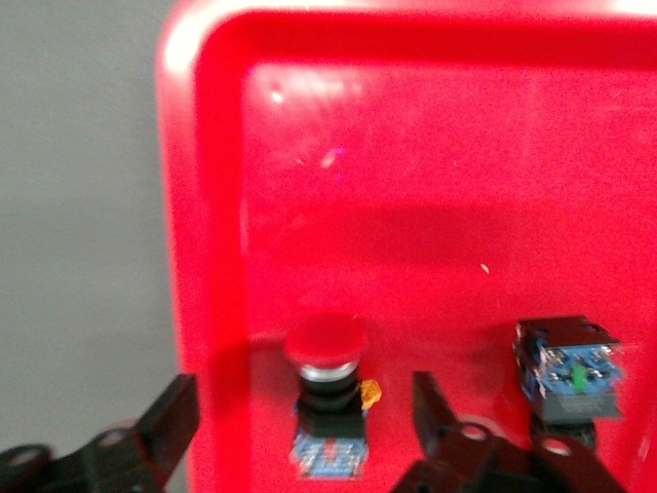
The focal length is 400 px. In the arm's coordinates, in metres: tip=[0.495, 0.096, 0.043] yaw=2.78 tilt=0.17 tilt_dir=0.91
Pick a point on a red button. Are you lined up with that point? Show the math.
Red button: at (324, 339)
Spot straight below the gripper: (311, 375)
Error right in the picture ≈ 0.006 m
Error up in the picture ≈ 0.011 m
Picture right, in the arm's axes = (cos(yaw), sin(yaw)) = (cos(2.78), sin(2.78)) = (-0.935, 0.354)
Picture up, in the arm's axes = (-sin(yaw), cos(yaw)) = (-0.354, -0.935)
Move = error right · picture right + error up · picture up = 0.006 · (-0.935, 0.354) + 0.011 · (-0.354, -0.935) = (-0.010, -0.008) m
New position = tip + move = (0.495, 0.096) + (-0.010, -0.008) = (0.485, 0.088) m
Length of the move = √((-0.010)² + (-0.008)²) = 0.013 m
Lined up (within 0.02 m)? 0.013 < 0.02, so yes
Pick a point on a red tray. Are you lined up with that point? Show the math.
Red tray: at (429, 168)
Spot straight below the gripper: (311, 375)
Error right in the picture ≈ 0.054 m
Error up in the picture ≈ 0.091 m
Picture right, in the arm's axes = (cos(yaw), sin(yaw)) = (cos(2.78), sin(2.78)) = (-0.935, 0.354)
Picture up, in the arm's axes = (-sin(yaw), cos(yaw)) = (-0.354, -0.935)
Move = error right · picture right + error up · picture up = 0.054 · (-0.935, 0.354) + 0.091 · (-0.354, -0.935) = (-0.083, -0.066) m
New position = tip + move = (0.495, 0.096) + (-0.083, -0.066) = (0.412, 0.030) m
Length of the move = √((-0.083)² + (-0.066)²) = 0.106 m
Lined up (within 0.02 m)? 0.106 ≥ 0.02, so no
